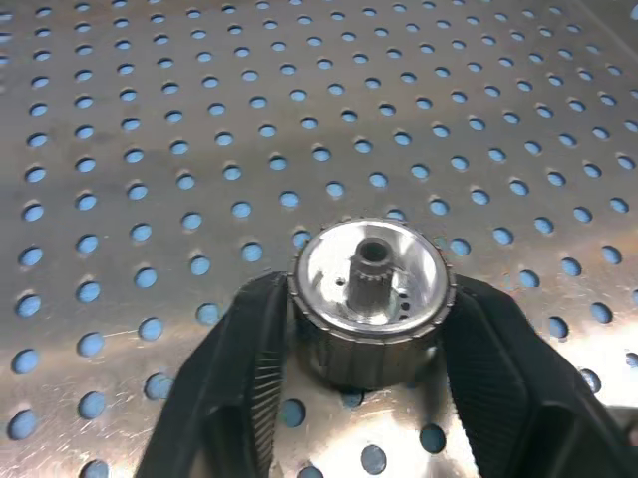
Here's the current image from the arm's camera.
the roller vs point [400, 156], which is further away
Reply in plain English. That's point [400, 156].
